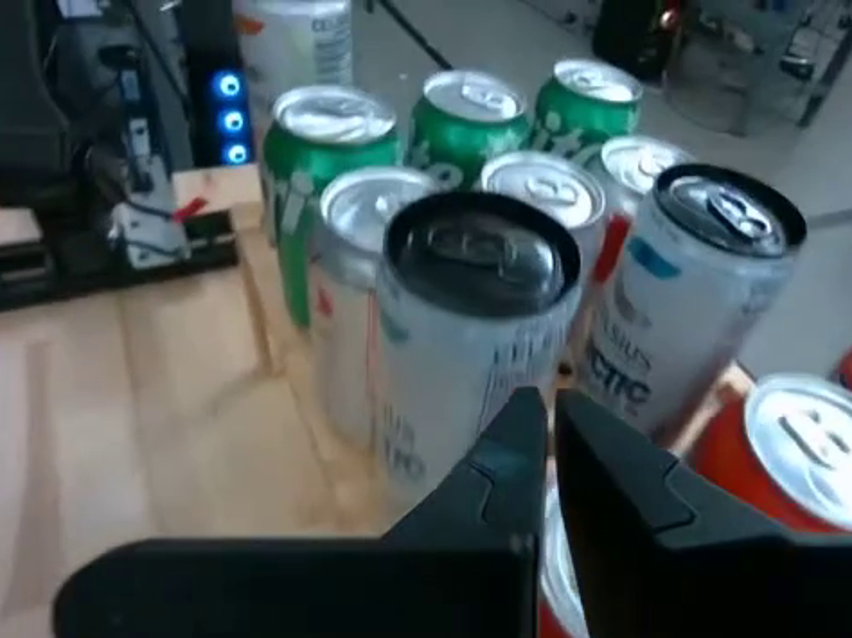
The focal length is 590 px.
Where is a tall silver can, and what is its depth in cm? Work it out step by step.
Position in the image: (698, 279)
Endpoints: (622, 256), (746, 335)
Span in pixels = √((746 - 622)² + (335 - 256)²) = 147 px
Real span ≈ 5.1 cm
Depth = focal length · real span / span in pixels = 590 · 5.1 / 147 = 20.5 cm
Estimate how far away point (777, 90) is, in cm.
313.7
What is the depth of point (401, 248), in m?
0.156
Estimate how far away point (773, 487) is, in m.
0.162
